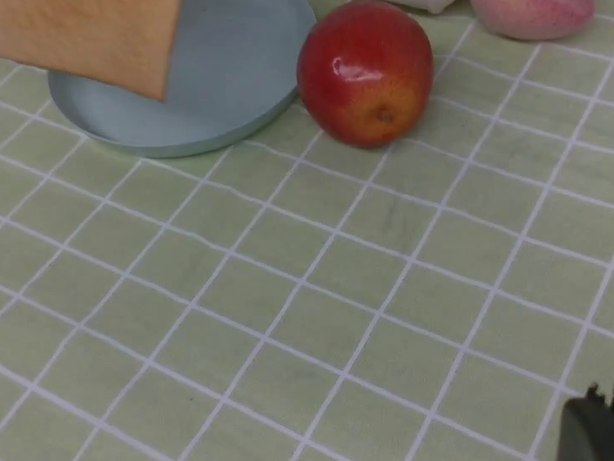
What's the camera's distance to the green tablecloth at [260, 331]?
Its depth is about 40.1 centimeters.

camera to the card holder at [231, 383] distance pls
I can't find the card holder in this picture.

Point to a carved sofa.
This photo doesn't show any carved sofa.

